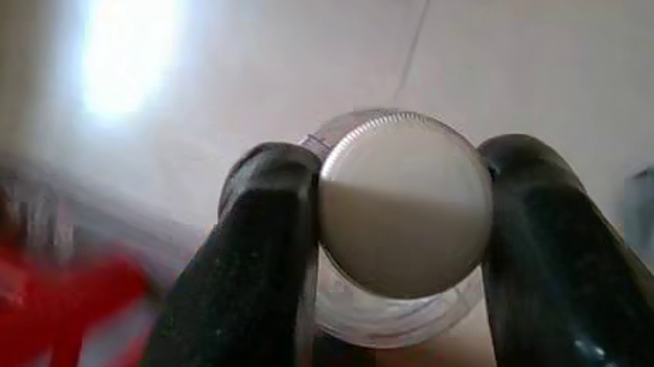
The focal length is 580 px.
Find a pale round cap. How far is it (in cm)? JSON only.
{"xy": [404, 184], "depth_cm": 8.5}
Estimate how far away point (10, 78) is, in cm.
89.6
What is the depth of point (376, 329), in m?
0.115
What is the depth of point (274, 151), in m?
0.089
